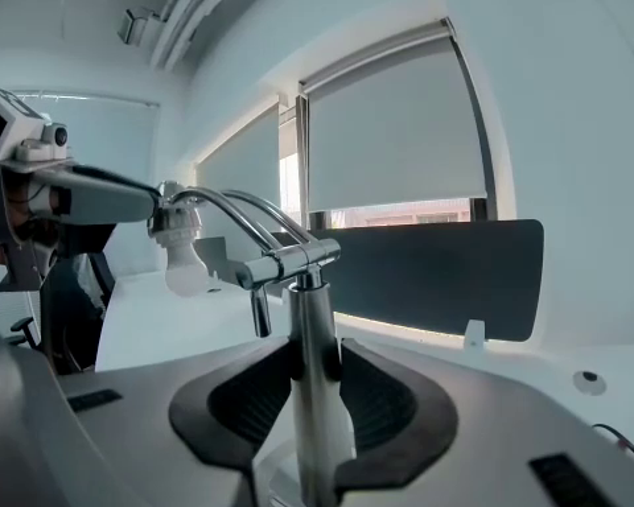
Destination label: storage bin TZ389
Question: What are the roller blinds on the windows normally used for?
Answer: They are normally used to block or reduce sunlight and give privacy.

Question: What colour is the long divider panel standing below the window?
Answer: The divider panel is dark grey, close to black.

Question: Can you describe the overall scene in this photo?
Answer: The photo shows a bright room with pale walls, a long desk and windows with their blinds mostly lowered. In the foreground, a metal post with curved rods stands between two angled gripper fingers. A robotic-looking device with a camera is partly visible at the left edge.

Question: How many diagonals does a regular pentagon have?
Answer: A regular pentagon has five diagonals.

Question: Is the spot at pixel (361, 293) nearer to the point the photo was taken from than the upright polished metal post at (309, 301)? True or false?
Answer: false

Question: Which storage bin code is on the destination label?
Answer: Storage bin TZ389.

